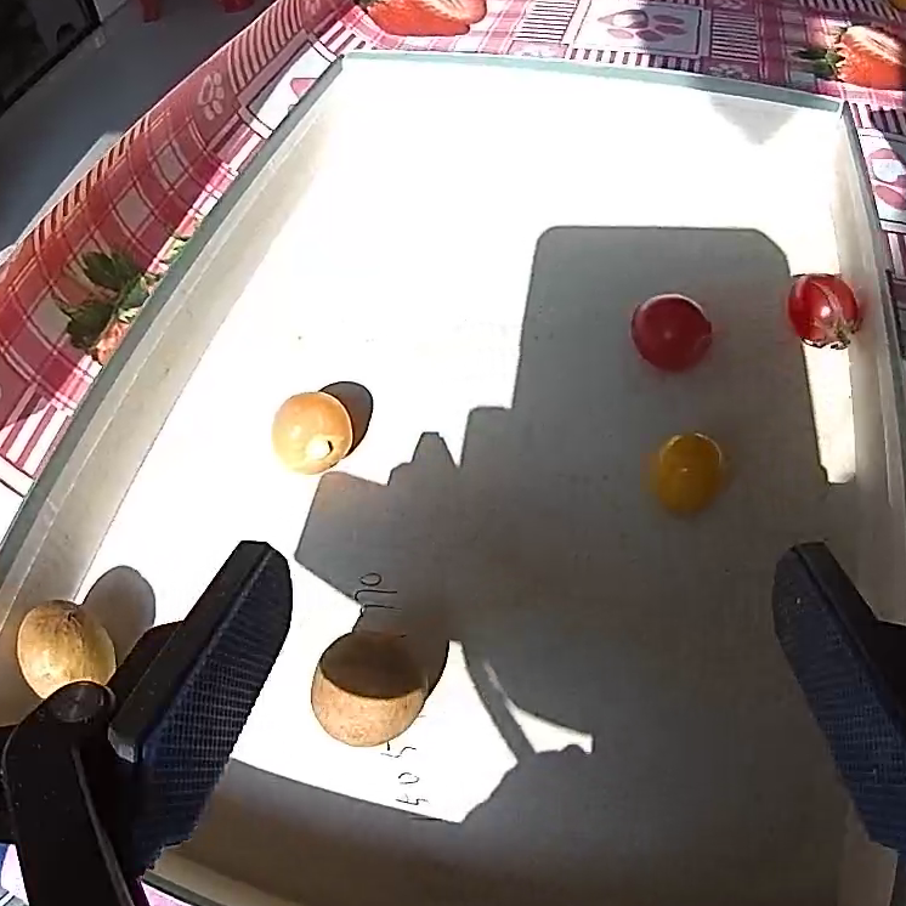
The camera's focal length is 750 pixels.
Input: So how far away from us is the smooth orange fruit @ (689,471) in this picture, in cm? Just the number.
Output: 17.9
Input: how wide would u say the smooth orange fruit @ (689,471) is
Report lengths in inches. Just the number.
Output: 0.8
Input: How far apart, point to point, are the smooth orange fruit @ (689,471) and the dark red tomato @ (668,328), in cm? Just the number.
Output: 4.4
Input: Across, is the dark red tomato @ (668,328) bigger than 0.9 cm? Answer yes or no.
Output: Yes
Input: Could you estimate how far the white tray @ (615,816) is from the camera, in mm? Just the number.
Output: 137
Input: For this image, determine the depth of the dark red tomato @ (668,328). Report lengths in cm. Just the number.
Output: 20.5
